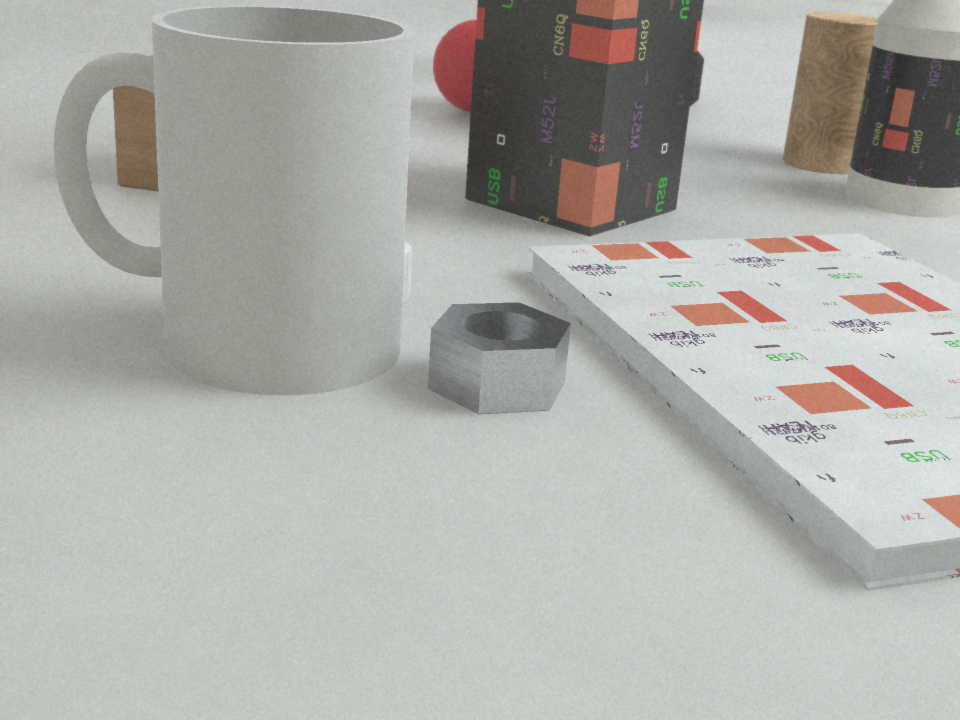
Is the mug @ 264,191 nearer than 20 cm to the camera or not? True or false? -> false
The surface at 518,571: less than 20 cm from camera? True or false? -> false
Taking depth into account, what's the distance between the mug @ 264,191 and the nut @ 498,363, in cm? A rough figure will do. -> 8
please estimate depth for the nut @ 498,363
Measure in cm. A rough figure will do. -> 35
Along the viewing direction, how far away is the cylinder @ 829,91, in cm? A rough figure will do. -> 66
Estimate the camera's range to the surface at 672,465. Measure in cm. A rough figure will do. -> 33
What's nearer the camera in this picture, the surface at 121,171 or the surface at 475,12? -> surface at 121,171
